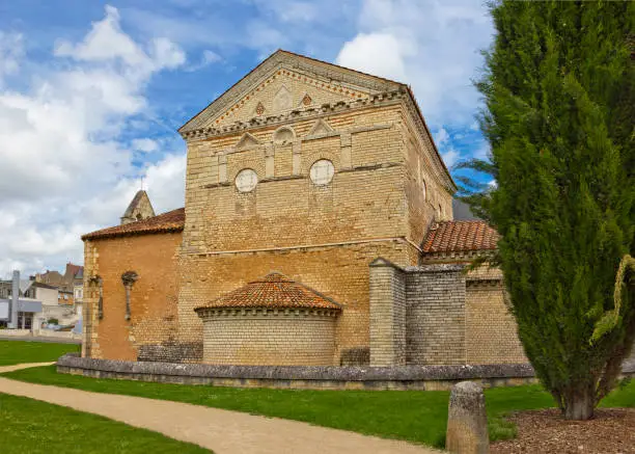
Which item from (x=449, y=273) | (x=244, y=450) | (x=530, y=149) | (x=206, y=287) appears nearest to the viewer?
(x=244, y=450)

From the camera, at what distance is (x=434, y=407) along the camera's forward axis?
11.2 meters

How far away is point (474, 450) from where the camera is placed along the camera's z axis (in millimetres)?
8000

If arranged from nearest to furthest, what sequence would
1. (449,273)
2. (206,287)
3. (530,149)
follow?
(530,149), (449,273), (206,287)

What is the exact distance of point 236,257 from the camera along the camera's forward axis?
21.4m

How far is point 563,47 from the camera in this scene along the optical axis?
1055 cm

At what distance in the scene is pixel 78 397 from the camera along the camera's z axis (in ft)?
46.3

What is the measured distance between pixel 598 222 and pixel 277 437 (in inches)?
257

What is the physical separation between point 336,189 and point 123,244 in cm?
971

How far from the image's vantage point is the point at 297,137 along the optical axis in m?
21.1

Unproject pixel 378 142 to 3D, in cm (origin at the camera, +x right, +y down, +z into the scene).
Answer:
(217, -300, 1980)

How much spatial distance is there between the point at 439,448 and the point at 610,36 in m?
7.84

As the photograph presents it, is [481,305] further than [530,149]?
Yes

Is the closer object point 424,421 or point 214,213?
point 424,421

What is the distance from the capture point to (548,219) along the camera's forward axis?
9797 mm

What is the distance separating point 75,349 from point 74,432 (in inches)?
1202

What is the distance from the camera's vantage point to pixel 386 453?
8.30 metres

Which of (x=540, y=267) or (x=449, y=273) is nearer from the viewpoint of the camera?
(x=540, y=267)

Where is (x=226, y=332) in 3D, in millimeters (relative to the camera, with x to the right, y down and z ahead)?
(-2981, 3475, 18219)

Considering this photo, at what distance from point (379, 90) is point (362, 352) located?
9235mm

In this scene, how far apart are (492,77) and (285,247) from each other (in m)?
11.0

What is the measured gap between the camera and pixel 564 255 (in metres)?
9.72

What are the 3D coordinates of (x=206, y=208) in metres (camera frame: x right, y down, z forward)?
(-4.44, -0.75, 22.31)
